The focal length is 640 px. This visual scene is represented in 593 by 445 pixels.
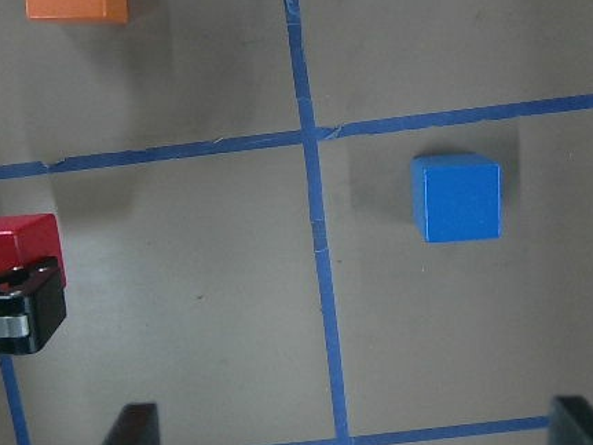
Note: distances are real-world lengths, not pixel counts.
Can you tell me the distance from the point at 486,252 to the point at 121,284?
268 mm

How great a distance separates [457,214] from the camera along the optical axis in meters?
0.407

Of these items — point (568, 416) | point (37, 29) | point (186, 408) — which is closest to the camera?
point (568, 416)

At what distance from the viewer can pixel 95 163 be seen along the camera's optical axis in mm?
456

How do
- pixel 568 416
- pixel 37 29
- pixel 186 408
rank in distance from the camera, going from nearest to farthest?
pixel 568 416 → pixel 37 29 → pixel 186 408

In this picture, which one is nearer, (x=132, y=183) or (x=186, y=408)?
(x=132, y=183)

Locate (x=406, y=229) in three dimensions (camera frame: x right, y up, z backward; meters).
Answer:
(0.080, -0.005, -0.463)

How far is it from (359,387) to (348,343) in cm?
3.7

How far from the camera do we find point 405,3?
425mm

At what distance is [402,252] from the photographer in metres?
0.467

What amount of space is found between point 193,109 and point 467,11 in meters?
0.200

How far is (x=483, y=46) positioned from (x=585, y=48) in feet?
0.229

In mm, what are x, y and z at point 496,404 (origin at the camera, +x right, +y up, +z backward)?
(152, -138, -495)

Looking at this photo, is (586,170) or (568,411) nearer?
(568,411)

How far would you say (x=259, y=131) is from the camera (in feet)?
1.470

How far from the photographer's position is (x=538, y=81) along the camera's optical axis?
1.432 ft

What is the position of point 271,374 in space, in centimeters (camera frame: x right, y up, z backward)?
(-1.9, -11.4, -49.2)

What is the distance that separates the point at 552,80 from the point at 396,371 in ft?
0.784

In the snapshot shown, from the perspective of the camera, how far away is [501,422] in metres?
0.498

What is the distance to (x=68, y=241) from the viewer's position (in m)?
0.470

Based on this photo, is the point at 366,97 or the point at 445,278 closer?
the point at 366,97

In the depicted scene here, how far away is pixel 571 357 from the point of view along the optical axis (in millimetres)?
485

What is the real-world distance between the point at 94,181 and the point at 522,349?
0.338m
